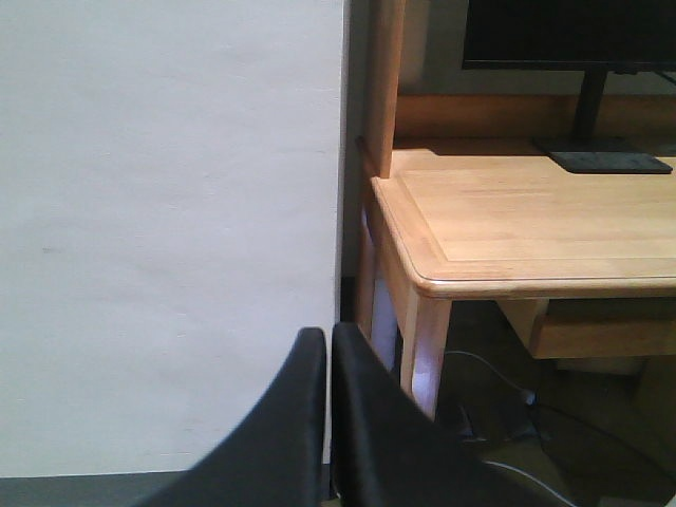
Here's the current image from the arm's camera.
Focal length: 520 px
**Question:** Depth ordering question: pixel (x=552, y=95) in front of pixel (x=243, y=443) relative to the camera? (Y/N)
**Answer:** N

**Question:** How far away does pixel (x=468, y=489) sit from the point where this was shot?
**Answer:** about 0.060 metres

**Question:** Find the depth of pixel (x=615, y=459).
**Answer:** about 1.250 metres

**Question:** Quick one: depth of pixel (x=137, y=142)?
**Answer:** about 0.746 metres

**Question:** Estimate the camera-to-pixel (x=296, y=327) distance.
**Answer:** about 0.905 metres

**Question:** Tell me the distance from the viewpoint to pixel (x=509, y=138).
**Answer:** about 1.004 metres

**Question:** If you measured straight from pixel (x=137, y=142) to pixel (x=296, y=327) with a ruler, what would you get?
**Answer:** about 0.398 metres

